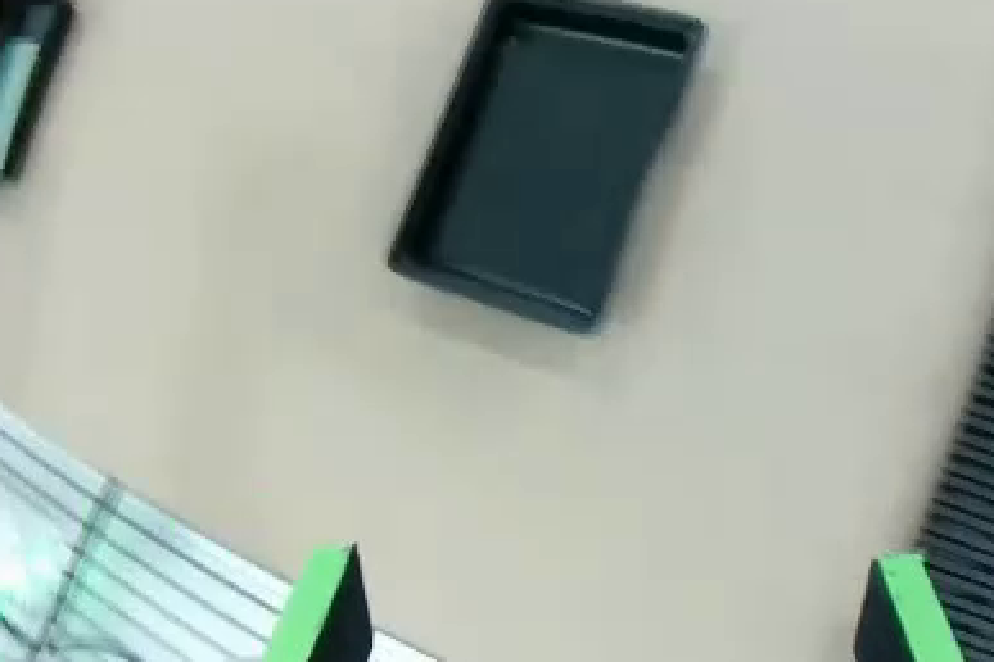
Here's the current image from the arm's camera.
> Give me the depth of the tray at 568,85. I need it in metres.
The tray at 568,85 sits about 0.542 metres away.
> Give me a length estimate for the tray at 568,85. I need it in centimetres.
Somewhere around 18.9 centimetres.
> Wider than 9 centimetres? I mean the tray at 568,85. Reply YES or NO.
YES.
